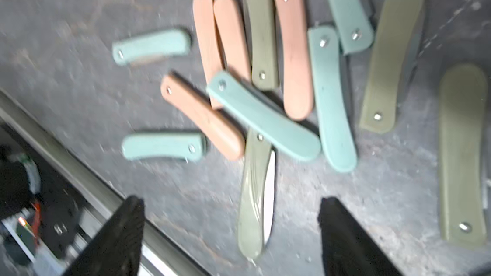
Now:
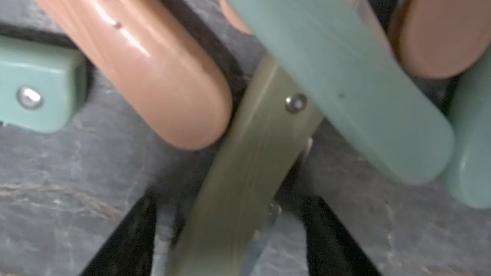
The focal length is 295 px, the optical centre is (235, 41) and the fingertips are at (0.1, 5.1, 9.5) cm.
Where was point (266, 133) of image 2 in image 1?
[255, 150]
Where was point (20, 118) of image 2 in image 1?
[189, 156]
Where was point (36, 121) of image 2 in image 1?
[193, 156]
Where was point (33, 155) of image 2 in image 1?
[194, 175]
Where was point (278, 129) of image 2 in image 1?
[258, 148]
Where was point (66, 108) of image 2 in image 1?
[200, 150]
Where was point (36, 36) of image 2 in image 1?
[193, 131]
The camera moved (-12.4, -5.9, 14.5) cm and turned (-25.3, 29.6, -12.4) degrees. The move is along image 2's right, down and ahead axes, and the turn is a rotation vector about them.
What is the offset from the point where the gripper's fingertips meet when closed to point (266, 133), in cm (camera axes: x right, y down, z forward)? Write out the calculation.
In image 1: (255, 150)
Lens distortion: small
Without the rotation = (255, 150) rotated by (25.3, -29.6, 12.4) degrees = (84, 2)
Disparity in x = 84 − 266 = -182 px
Pixels from centre = 84 − 235 = -151 px
Depth = (focal length × move right − pixels from centre × move ahead) ÷ disparity = (295 × (-12.4) − (-151) × 14.5) ÷ (-182) = (-3658 − (-2189.5)) ÷ (-182) = -1468.5 ÷ (-182) = 8.1 cm
Right of the camera ≈ 0.9 cm
Down from the camera ≈ 2.3 cm
From the fingertips = (right, down, depth) − fingertips = (0.9, 2.3, 8.1) − (0.1, 5.1, 9.5) = (0.8, -2.8, -1.4) cm
Between the fingers? no
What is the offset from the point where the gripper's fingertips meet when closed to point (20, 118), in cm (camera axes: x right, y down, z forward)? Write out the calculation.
In image 1: (189, 156)
Lens distortion: small, but non-square pixels can throw off triangulation
Depth ≈ 7.7 cm
Right of the camera = (x − centre x) × depth ÷ focal length = (20 − 235) × 7.7 ÷ 295 = -5.6 cm
Down from the camera = (y − centre y) × depth ÷ focal length = (118 − 41) × 7.7 ÷ 295 = 2.0 cm
From the fingertips = (right, down, depth) − fingertips = (-5.6, 2.0, 7.7) − (0.1, 5.1, 9.5) = (-5.7, -3.1, -1.8) cm
Between the fingers? no
